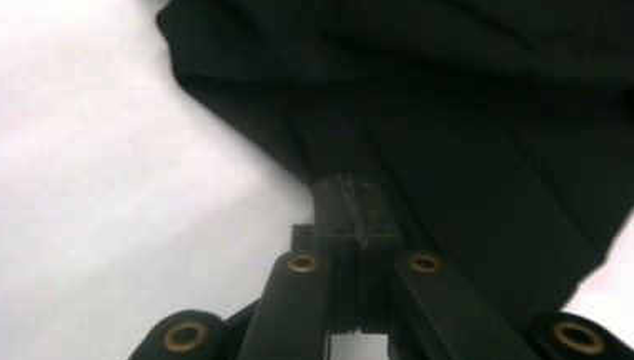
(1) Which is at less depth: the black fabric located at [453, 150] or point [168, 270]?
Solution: Point [168, 270].
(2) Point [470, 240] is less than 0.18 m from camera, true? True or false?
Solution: True.
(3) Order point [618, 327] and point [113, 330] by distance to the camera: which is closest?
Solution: Point [113, 330].
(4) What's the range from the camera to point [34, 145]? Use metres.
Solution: 0.103 m.
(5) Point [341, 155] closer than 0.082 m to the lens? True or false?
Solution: False.
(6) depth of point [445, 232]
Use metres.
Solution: 0.112 m.
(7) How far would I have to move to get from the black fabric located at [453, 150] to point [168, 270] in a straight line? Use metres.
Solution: 0.102 m.
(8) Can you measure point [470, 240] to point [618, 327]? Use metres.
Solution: 0.060 m.
